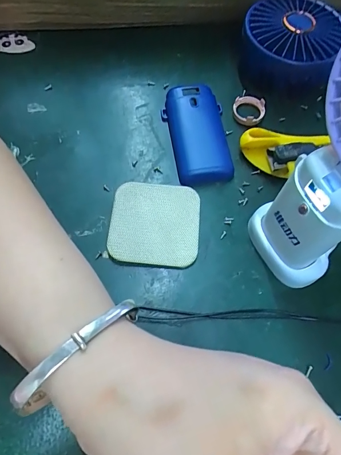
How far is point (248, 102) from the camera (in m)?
0.29
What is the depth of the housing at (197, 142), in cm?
28.4
